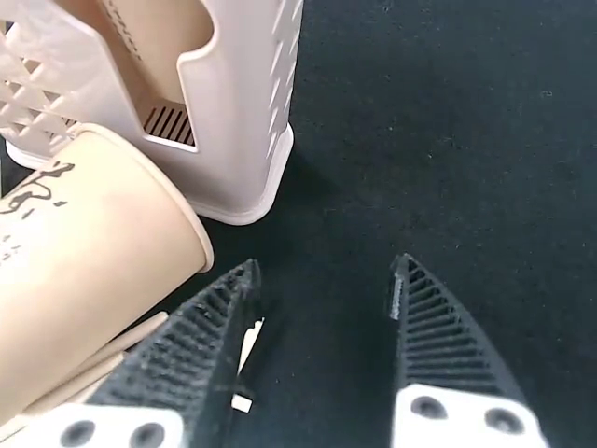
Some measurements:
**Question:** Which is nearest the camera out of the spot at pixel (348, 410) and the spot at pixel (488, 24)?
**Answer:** the spot at pixel (348, 410)

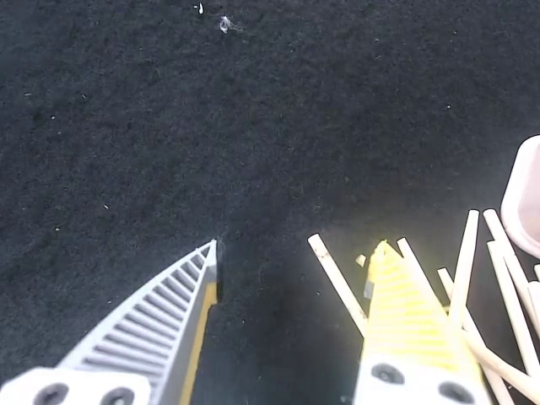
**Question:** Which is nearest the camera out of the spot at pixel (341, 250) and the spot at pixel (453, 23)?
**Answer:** the spot at pixel (341, 250)

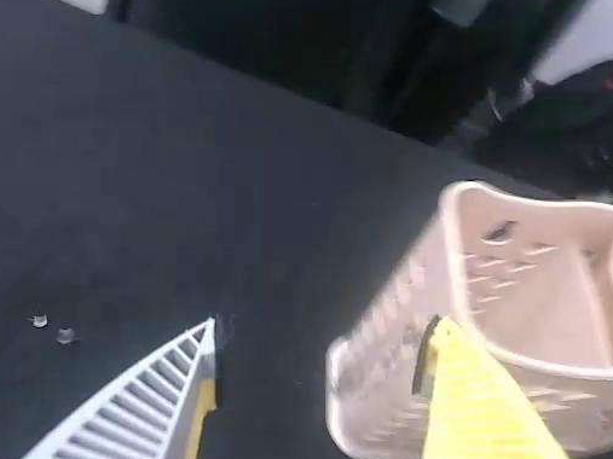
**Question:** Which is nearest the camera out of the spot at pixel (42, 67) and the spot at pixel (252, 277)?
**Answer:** the spot at pixel (252, 277)

